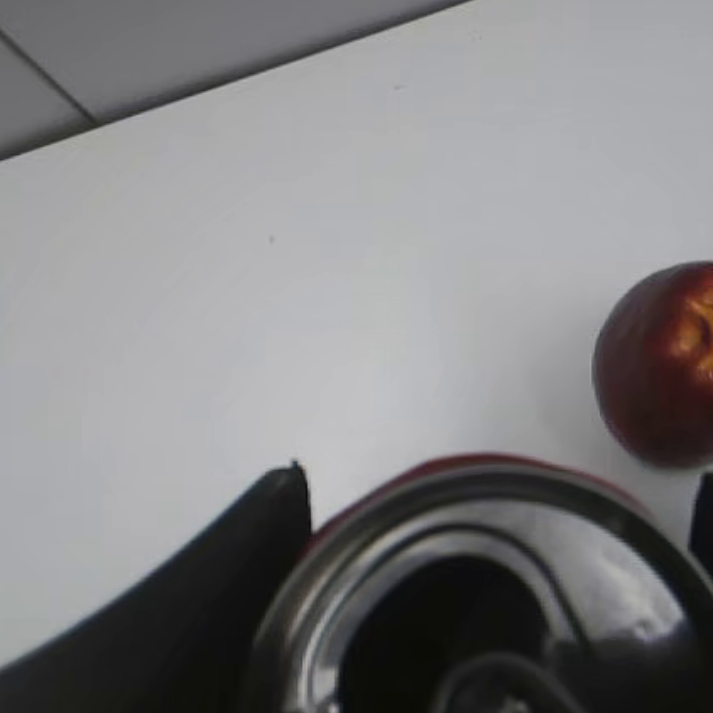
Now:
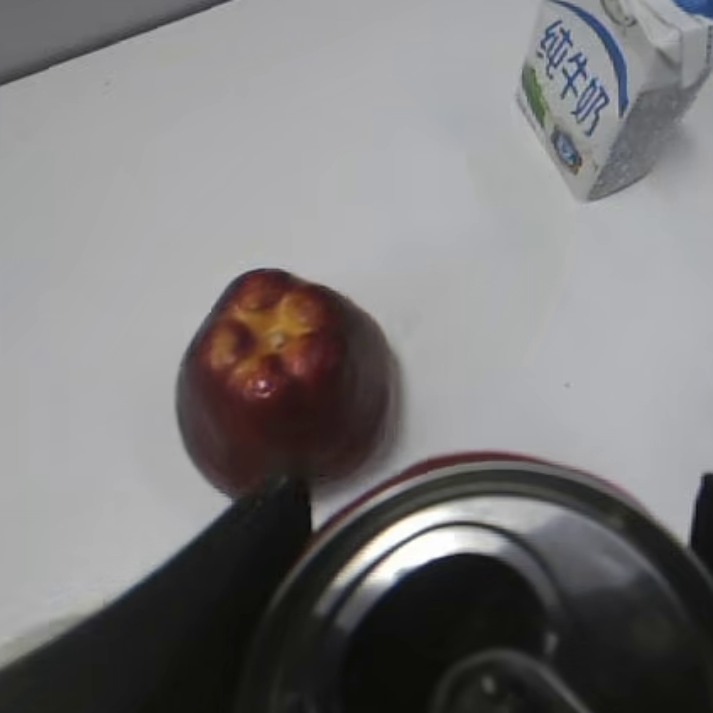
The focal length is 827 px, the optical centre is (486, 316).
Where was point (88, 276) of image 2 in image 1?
[494, 220]
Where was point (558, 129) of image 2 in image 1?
out of view
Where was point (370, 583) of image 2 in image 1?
moved
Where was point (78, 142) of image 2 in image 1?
[489, 87]
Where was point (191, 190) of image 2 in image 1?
[588, 146]
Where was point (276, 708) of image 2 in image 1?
on the gripper
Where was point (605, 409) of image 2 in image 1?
out of view
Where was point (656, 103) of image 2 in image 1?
out of view
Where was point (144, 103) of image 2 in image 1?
[549, 53]
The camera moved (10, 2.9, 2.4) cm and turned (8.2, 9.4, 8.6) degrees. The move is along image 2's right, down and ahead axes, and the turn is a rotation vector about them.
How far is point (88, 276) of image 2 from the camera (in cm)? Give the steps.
Match in image 1: (494, 220)
Lens distortion: small
Corrected for the turn = (494, 220) rotated by (-8.2, -9.4, -8.6) degrees = (352, 348)
Disparity in x = 352 − 88 = 264 px
Pixels from centre = 352 − 486 = -134 px
Depth = (focal length × move right − pixels from centre × move ahead) ÷ disparity = (827 × 10 − (-134) × 2.4) ÷ 264 = (8270 − (-321.6)) ÷ 264 = 8591.6 ÷ 264 = 32.5 cm
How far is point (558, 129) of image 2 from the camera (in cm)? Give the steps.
Match in image 1: out of view, so can't triangulate
Estimated depth ≈ 35.3 cm
